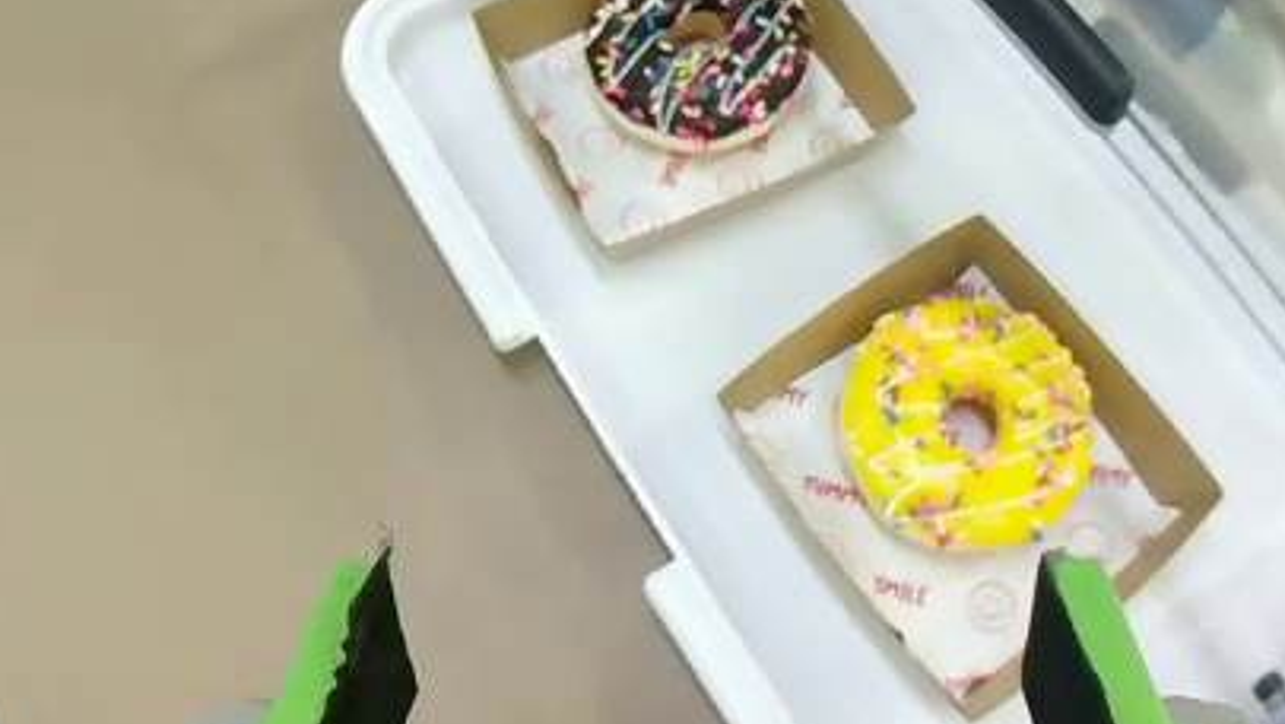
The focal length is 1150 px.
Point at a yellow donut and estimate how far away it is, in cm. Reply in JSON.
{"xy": [940, 354], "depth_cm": 39.9}
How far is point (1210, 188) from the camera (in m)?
0.260
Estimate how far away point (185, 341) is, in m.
0.438
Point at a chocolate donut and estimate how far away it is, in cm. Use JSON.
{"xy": [702, 26], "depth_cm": 47.7}
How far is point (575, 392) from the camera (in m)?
0.410
